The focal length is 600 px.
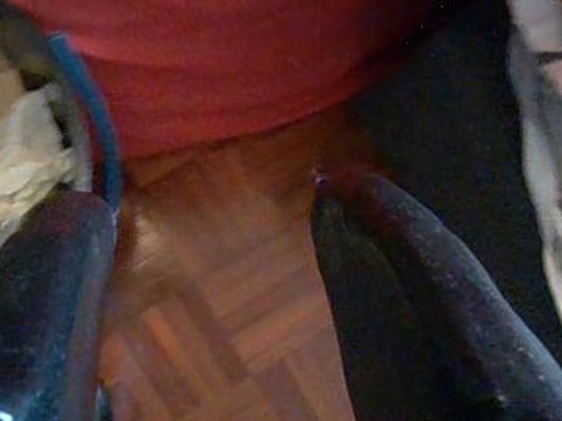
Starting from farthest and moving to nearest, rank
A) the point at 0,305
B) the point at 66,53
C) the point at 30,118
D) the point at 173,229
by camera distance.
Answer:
the point at 173,229 > the point at 30,118 > the point at 66,53 > the point at 0,305

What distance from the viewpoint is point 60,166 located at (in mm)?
474

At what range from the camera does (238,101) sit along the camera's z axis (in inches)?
22.43

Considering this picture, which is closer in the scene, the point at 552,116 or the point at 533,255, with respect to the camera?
the point at 552,116

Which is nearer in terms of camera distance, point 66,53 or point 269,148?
point 66,53

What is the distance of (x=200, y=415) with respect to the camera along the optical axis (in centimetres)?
63.4

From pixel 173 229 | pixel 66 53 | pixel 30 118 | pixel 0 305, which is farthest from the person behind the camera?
pixel 173 229

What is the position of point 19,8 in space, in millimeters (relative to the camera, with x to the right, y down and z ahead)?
(-164, -127, 358)

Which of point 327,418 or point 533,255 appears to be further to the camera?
point 327,418

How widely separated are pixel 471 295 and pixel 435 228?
0.012m

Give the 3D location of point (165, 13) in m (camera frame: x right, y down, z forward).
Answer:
(-0.077, -0.128, 0.385)

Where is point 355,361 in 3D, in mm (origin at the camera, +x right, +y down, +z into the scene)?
(11, 22, 86)

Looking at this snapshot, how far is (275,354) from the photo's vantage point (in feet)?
2.151

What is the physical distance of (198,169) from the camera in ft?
2.138

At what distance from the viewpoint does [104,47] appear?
39.7 centimetres

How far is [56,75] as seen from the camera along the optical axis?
378 mm

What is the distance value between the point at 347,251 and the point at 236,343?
1.914 ft

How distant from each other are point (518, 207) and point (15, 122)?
1.350 feet

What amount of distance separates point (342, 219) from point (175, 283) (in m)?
0.573

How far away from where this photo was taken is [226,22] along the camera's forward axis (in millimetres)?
426

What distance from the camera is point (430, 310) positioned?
2.58 inches

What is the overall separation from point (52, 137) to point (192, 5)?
174 millimetres
